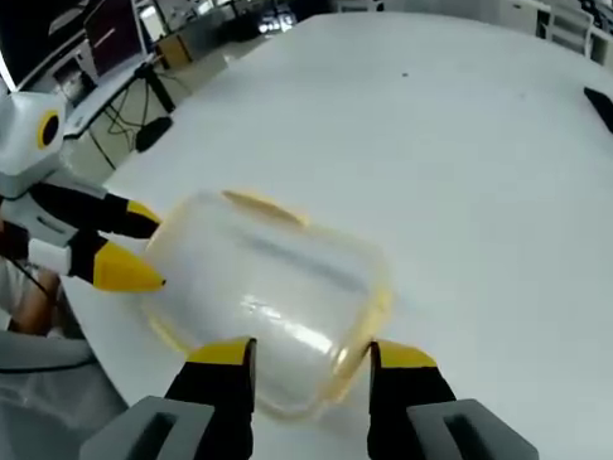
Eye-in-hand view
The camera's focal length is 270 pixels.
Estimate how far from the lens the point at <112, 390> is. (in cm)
I'd estimate 19.9 centimetres.
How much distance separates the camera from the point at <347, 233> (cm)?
23.3 centimetres.
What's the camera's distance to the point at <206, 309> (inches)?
7.9 inches.
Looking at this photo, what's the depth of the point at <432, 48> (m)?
About 0.426 metres from the camera.
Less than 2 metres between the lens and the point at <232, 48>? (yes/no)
No.
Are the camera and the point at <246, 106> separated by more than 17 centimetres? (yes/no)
Yes.
